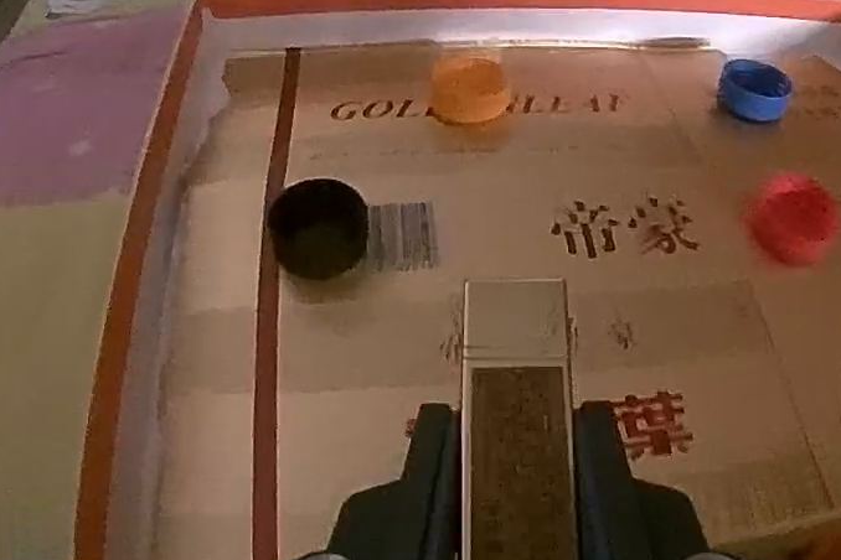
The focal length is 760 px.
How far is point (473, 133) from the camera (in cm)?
27.2
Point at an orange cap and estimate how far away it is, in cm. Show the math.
Position in the image: (470, 86)
Opposite edges: (429, 89), (509, 89)
Span in the image = 509 − 429 = 80 px
Real span ≈ 2.9 cm
Distance from the camera = focal length × real span / span in the image = 760 × 2.9 / 80 = 27.6 cm
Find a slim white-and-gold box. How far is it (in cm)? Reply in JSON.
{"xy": [517, 430], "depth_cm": 11.5}
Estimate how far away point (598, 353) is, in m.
0.215
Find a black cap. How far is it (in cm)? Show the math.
Position in the image: (319, 228)
Opposite edges: (267, 231), (369, 231)
Span in the image = 369 − 267 = 102 px
Real span ≈ 3.0 cm
Distance from the camera = focal length × real span / span in the image = 760 × 3.0 / 102 = 22.4 cm
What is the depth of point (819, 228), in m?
0.242
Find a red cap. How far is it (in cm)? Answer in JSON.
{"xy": [793, 219], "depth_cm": 24.3}
